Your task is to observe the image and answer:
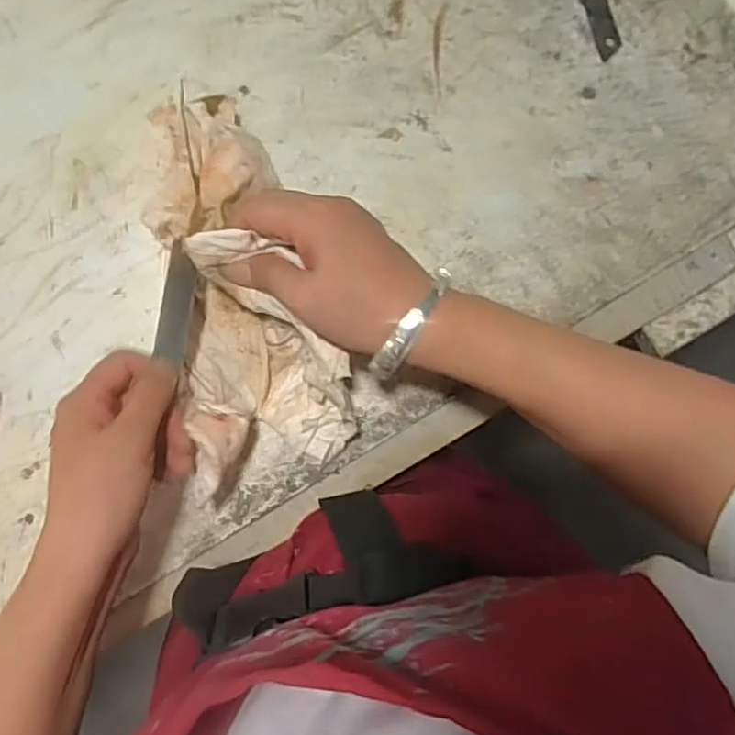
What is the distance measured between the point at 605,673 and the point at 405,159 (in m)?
0.332

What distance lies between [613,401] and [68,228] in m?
0.340

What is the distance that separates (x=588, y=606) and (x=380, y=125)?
0.323 metres

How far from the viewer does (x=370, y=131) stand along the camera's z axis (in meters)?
0.425

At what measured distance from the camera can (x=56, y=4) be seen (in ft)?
1.344

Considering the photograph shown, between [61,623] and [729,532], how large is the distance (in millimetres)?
296

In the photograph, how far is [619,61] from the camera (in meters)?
0.443

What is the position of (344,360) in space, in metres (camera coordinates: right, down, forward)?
(-0.014, -0.004, 0.351)

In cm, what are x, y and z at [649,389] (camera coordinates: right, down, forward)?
(12.2, 1.0, 29.7)

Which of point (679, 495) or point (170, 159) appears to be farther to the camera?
point (170, 159)

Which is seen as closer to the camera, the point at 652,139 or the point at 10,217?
the point at 10,217

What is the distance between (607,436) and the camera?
30.0cm

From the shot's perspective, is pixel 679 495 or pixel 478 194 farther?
pixel 478 194

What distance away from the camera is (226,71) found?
419 mm

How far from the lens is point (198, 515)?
0.403 metres

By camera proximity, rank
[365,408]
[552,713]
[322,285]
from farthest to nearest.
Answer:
[365,408] → [322,285] → [552,713]

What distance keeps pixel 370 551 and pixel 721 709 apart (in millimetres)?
167

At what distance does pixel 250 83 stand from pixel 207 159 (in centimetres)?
10.2

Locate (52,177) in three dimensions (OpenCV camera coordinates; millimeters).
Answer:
(-208, -126, 404)

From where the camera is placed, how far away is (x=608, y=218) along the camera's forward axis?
437mm

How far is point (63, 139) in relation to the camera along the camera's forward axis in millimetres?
405

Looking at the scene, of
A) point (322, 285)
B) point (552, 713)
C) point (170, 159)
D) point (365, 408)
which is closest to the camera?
point (552, 713)

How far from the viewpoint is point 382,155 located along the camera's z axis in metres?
0.426
